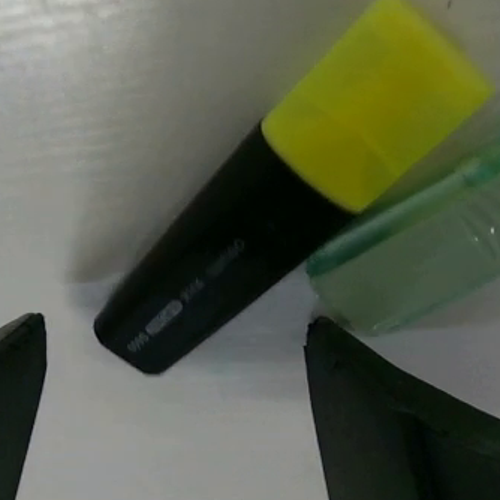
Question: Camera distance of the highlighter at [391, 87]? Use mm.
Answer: 100mm

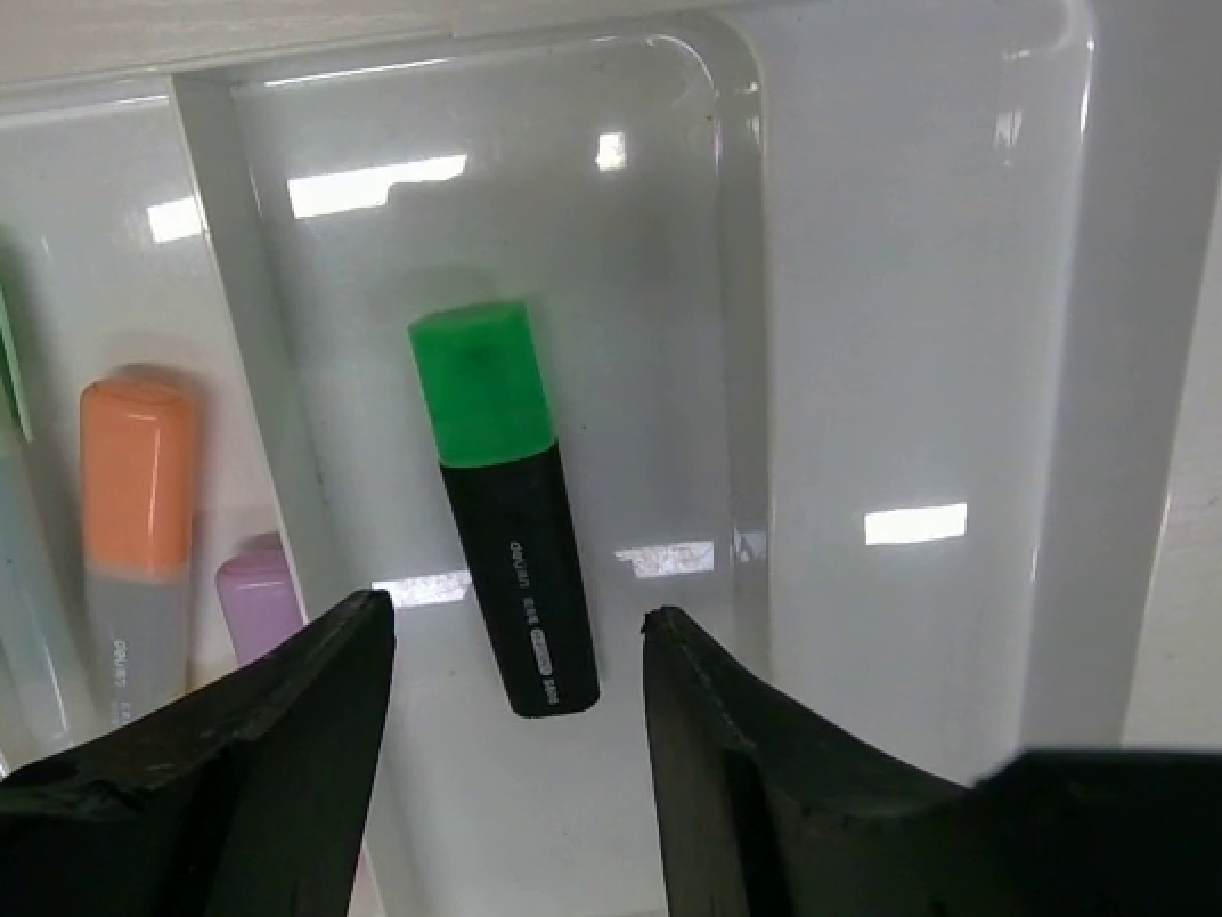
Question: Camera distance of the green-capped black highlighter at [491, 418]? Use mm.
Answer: 193mm

